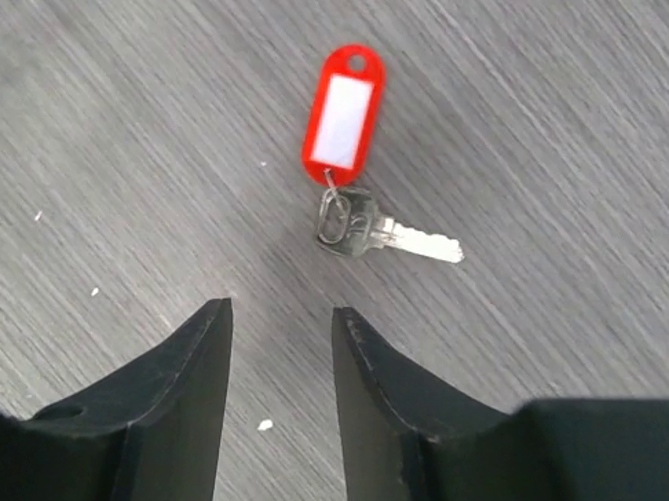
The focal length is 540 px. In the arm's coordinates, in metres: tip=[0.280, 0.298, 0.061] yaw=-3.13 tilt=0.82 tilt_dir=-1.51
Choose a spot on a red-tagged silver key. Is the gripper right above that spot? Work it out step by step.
Red-tagged silver key: at (342, 131)
Spot straight below the gripper: (287, 296)
Error right in the image ~ 0.019 m
Error up in the image ~ 0.058 m
Image right, in the arm's axes = (cos(yaw), sin(yaw)) = (cos(-3.13), sin(-3.13)) = (-1.000, -0.012)
Image up, in the arm's axes = (-sin(yaw), cos(yaw)) = (0.012, -1.000)
Move = error right * image right + error up * image up = 0.019 * (-1.000, -0.012) + 0.058 * (0.012, -1.000) = (-0.018, -0.058) m
Goal = tip + move = (0.280, 0.298) + (-0.018, -0.058) = (0.262, 0.240) m
Length of the move = sqrt((-0.018)**2 + (-0.058)**2) = 0.061 m
Lined up (within 0.02 m)? 0.061 >= 0.02, so no
